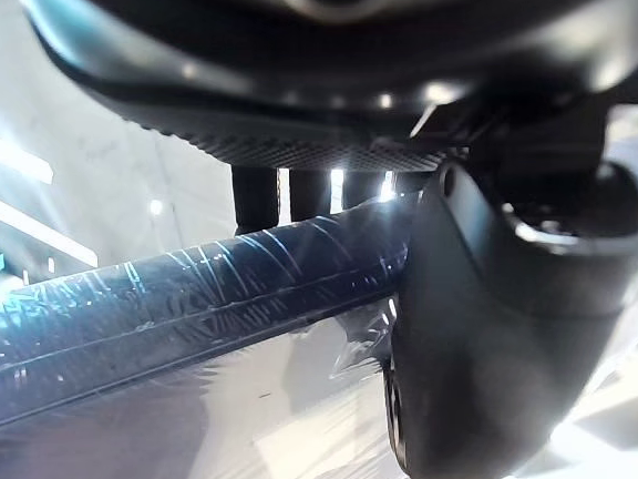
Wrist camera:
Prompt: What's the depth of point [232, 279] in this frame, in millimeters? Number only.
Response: 79

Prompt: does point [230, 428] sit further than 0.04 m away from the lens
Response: Yes.

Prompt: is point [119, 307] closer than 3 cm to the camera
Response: No.

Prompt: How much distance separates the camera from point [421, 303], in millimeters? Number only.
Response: 60

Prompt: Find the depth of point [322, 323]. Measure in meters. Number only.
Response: 0.081

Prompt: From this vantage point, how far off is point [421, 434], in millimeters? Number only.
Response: 69

